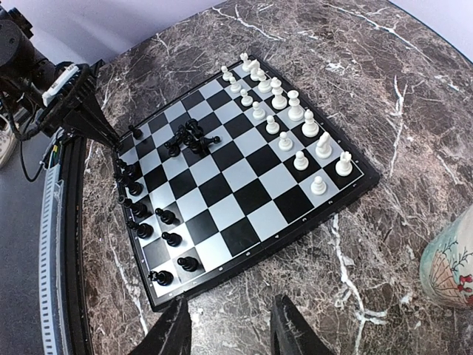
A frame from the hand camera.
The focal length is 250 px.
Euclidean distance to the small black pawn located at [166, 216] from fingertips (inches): 8
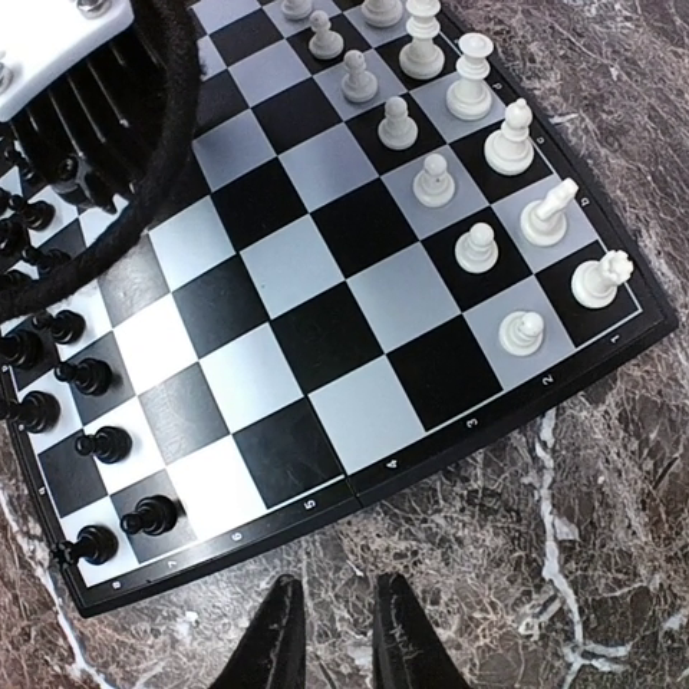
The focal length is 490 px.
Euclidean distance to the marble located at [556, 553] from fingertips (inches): 5
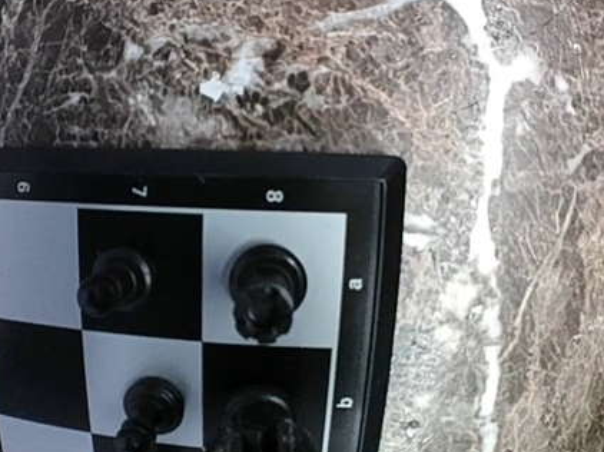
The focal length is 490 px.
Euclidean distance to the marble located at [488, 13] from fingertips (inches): 5
